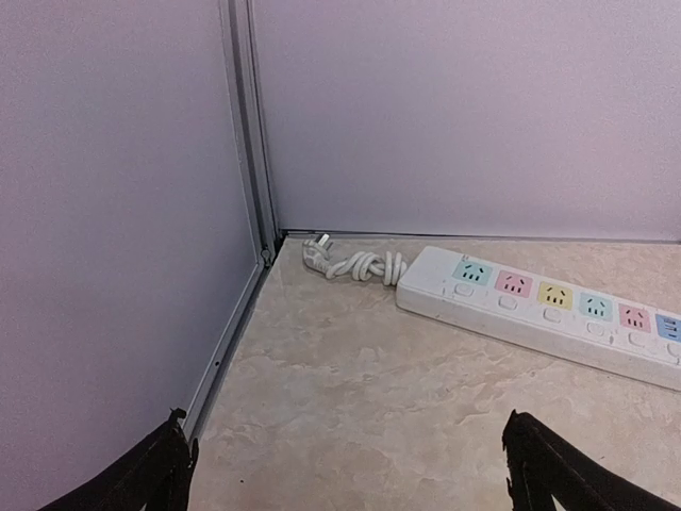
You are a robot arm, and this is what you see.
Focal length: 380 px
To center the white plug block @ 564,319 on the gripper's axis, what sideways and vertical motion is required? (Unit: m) You'd move 0.190 meters to the right and 0.085 meters down.
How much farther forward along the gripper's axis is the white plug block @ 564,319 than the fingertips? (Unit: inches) The white plug block @ 564,319: 6.5 inches.
